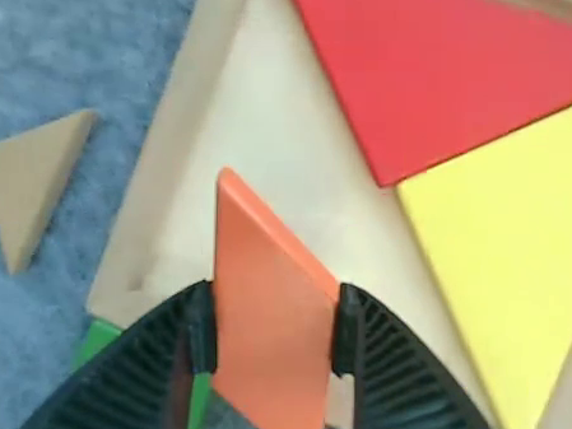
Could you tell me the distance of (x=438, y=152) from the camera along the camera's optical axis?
5.18 inches

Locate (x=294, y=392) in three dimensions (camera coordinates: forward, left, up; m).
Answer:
(0.121, -0.002, -0.037)

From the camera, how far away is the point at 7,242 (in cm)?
15.0

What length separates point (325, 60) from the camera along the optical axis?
0.137 metres

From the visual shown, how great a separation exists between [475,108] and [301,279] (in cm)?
5.8

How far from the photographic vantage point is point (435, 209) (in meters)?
0.132

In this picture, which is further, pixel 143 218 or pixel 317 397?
pixel 143 218

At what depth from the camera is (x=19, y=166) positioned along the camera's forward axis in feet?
0.486

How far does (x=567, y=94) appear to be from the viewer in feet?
0.418

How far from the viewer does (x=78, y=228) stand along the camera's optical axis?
156 millimetres

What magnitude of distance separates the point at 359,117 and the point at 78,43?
80mm

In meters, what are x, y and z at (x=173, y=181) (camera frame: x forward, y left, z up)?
(0.144, 0.028, 0.008)

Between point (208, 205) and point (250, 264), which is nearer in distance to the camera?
point (250, 264)

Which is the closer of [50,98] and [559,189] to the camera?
[559,189]

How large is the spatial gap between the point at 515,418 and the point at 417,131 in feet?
0.223

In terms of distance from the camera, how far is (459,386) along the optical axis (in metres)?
0.093

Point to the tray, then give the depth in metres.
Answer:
(190, 111), 0.141 metres
